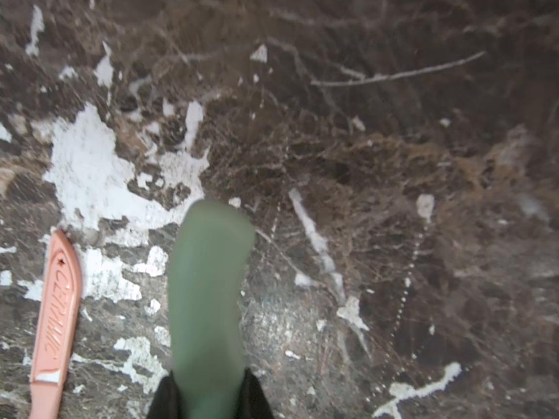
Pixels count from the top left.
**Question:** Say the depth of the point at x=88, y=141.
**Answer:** about 14.6cm

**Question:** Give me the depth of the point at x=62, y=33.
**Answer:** about 13.4cm

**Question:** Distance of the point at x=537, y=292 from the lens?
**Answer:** about 17.9cm

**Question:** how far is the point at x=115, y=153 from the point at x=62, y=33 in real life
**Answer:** about 5.6cm

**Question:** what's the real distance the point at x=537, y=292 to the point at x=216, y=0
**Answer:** about 18.7cm

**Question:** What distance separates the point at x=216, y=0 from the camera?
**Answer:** about 13.9cm

